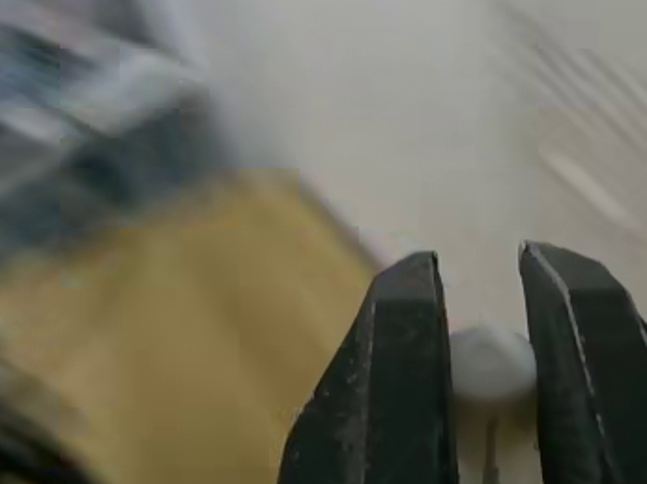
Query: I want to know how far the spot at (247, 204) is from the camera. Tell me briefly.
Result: Roughly 76.0 centimeters from the viewpoint.
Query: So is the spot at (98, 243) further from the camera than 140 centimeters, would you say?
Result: No.
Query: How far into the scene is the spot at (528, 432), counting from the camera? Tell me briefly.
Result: Somewhere near 8.2 centimeters.
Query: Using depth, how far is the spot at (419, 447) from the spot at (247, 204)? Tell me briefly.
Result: It comes to 70.4 centimeters.
